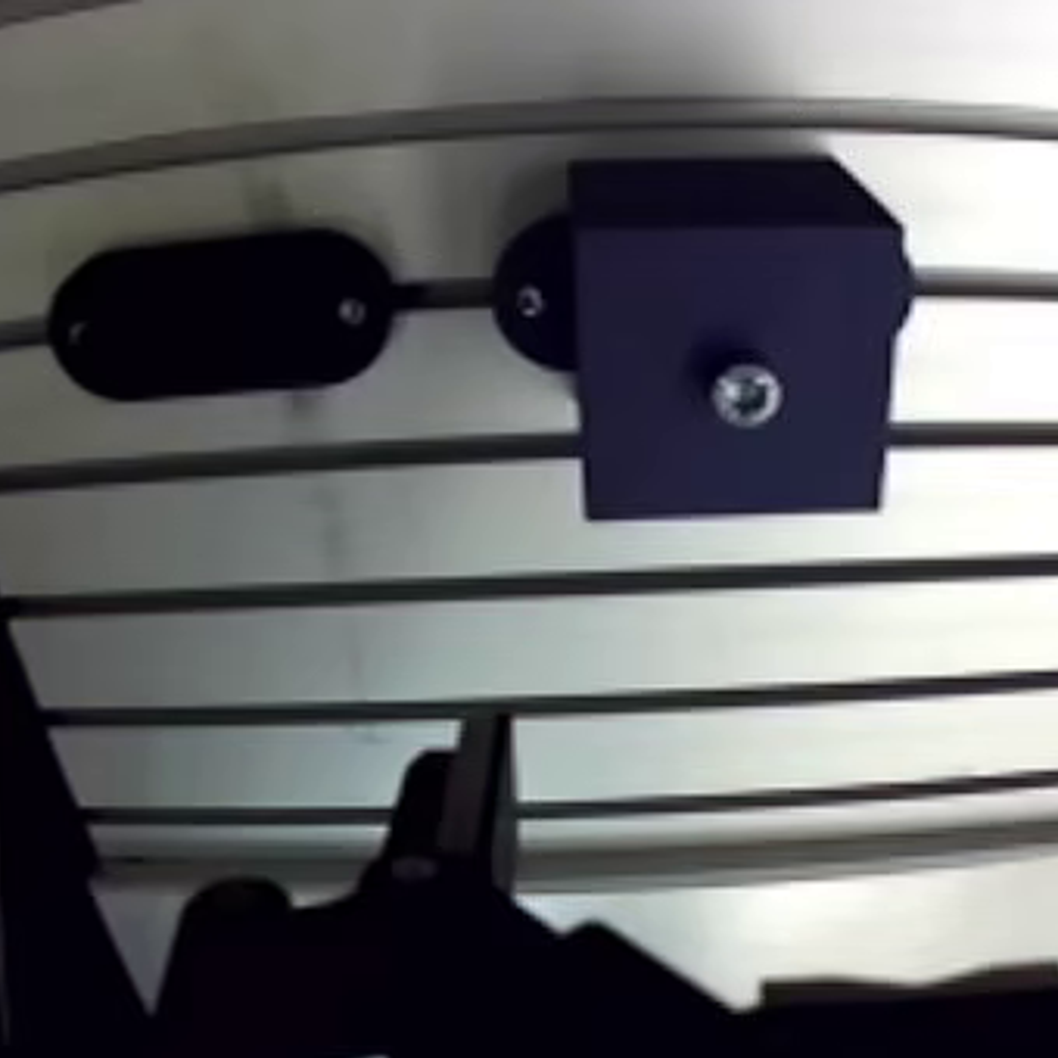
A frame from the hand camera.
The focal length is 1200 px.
**The dark block — how wide is it in reality?**
about 7.3 cm

**What is the distance between the camera and the bolt at 745,387?**
about 27.2 cm

